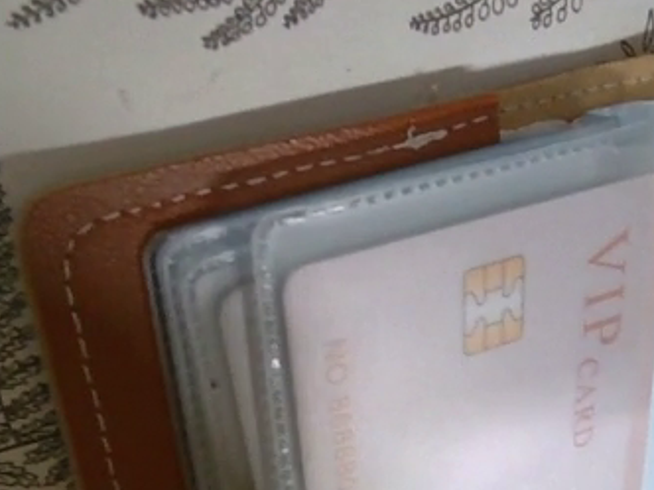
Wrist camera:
the surface at (119, 77) depth estimate (centimetres): 7.5
the surface at (245, 24) range from camera (centimetres): 8.1
the surface at (424, 400) camera range (centimetres): 9.2
lens-to-surface at (54, 199) distance (centimetres): 7.3
line length the surface at (266, 392) to the surface at (495, 195) (centimetres): 3.5
3D distance between the surface at (54, 199) and the surface at (424, 400) (centimetres): 4.8
point-to-point distance the surface at (257, 73)–the surface at (245, 24) (centimetres): 0.5
depth at the surface at (495, 195) (centimetres): 9.2
